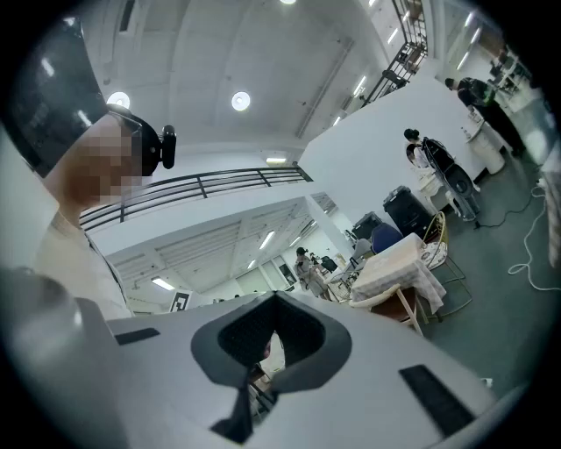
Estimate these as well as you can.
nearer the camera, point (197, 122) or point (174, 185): Point (174, 185)
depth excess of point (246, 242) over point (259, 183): 0.92 m
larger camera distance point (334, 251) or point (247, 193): Point (334, 251)
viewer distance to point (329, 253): 5.43 m
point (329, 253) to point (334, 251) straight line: 0.25 m
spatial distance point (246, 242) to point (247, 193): 1.83 m
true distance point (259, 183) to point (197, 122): 2.48 m
